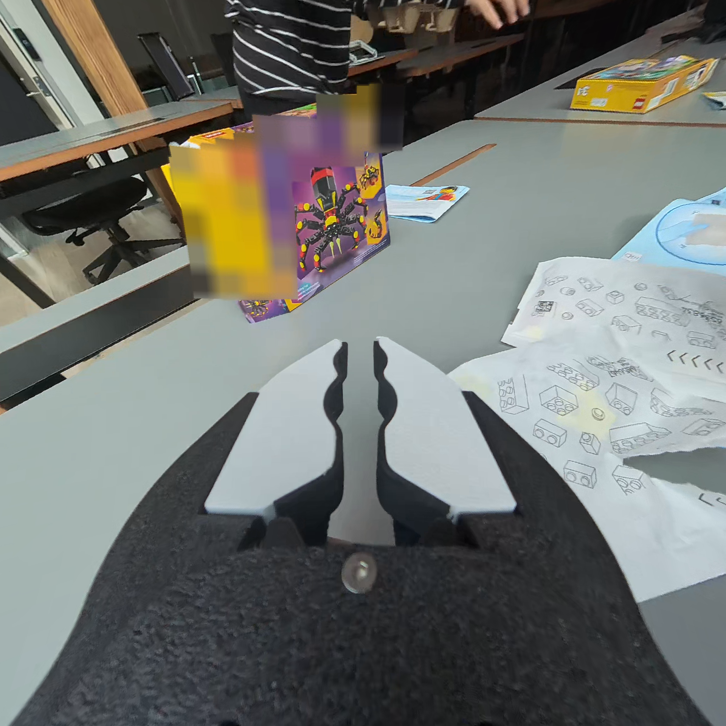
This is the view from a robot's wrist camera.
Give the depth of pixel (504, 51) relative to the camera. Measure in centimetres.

That's 231.3 cm.

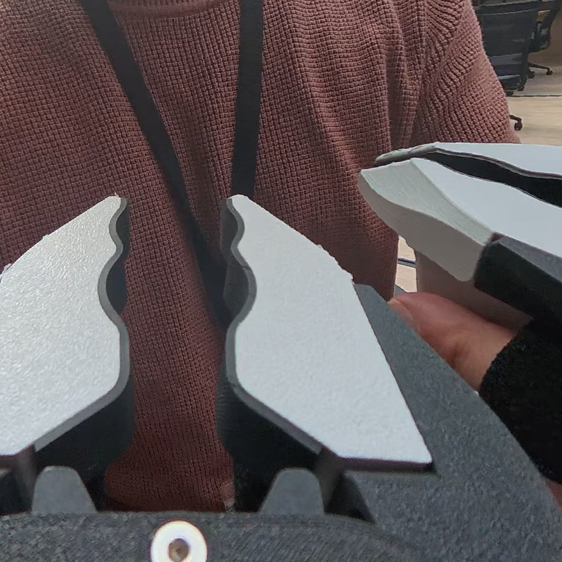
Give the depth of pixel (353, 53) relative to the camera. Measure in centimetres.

That's 31.8 cm.

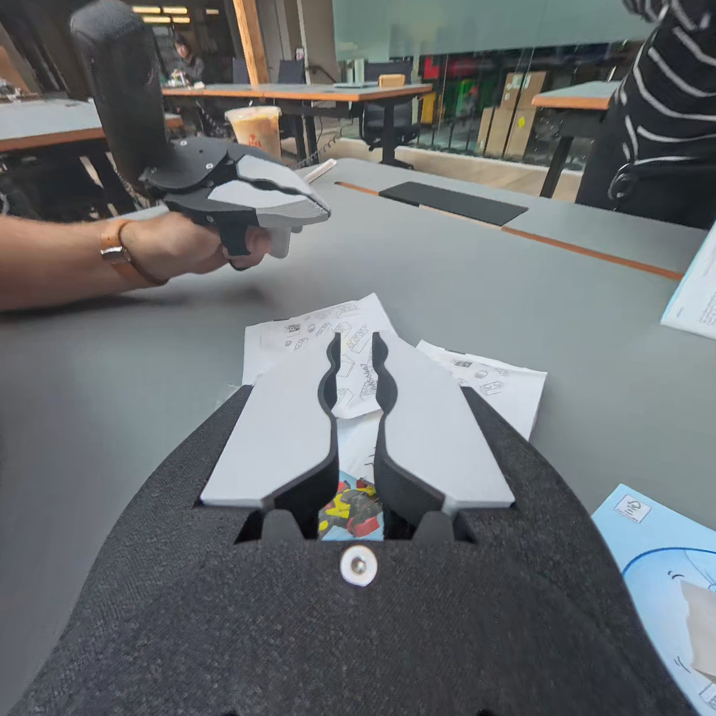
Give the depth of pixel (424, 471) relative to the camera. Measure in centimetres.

That's 6.9 cm.

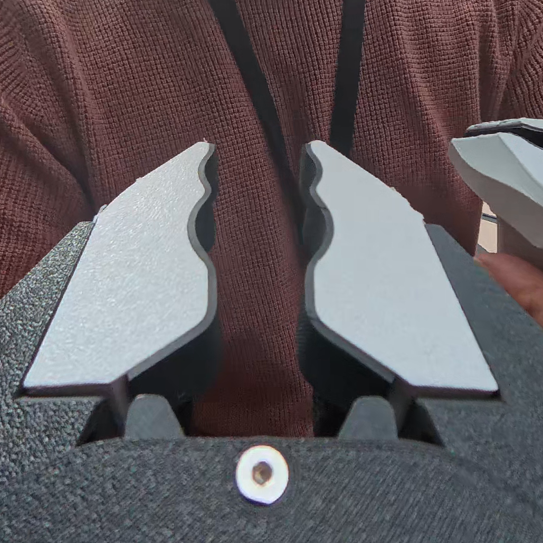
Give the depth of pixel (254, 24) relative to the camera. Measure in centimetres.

That's 26.5 cm.

